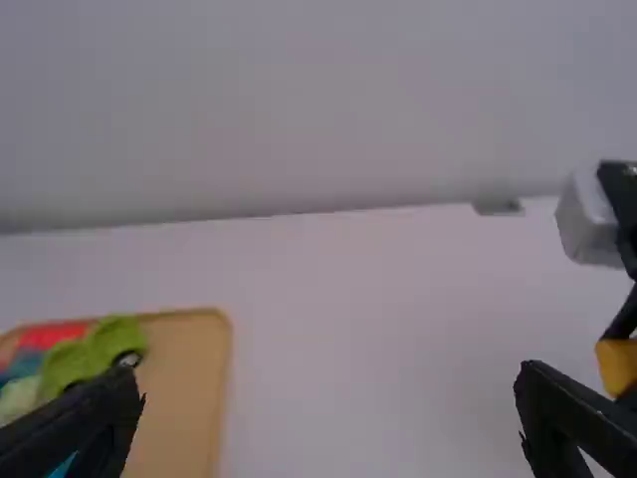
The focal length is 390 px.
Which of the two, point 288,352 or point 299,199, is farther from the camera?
point 299,199

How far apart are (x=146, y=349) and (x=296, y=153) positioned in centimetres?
30.1

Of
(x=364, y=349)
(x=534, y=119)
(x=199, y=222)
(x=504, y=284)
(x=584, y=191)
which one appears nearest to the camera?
(x=584, y=191)

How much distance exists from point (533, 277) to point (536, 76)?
24.2cm

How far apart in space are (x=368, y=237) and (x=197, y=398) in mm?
284

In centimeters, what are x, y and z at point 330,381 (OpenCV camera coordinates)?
(0.4, 13.7, 38.2)

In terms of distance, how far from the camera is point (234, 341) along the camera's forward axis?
16.60 inches

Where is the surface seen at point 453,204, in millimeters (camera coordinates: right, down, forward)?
(184, -56, 567)

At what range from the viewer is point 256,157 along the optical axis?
20.86 inches

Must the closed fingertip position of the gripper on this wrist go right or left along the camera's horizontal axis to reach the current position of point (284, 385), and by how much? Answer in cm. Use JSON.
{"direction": "left", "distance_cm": 4.3}

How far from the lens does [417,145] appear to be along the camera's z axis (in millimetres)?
525

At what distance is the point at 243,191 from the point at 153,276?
170 millimetres

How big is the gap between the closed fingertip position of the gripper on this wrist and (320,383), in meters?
0.30

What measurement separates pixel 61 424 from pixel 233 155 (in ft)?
1.61

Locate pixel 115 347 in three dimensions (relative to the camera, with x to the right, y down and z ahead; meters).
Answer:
(-0.216, 0.106, 0.394)

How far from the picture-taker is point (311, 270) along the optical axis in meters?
0.49

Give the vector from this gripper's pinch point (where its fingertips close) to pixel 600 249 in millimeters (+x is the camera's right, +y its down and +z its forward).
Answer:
(110, -32, 61)

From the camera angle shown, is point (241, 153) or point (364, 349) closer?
point (364, 349)

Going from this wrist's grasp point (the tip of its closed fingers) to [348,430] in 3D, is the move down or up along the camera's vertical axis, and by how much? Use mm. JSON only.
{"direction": "down", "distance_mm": 134}

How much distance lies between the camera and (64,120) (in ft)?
1.58

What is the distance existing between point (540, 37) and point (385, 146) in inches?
8.35

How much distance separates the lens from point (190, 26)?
41.4cm

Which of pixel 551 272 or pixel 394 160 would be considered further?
pixel 394 160

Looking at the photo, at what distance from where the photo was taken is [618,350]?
220mm

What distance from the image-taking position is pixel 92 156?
1.702 feet

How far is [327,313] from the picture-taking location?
44.0 centimetres

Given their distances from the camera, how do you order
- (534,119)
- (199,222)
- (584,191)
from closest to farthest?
(584,191) → (534,119) → (199,222)
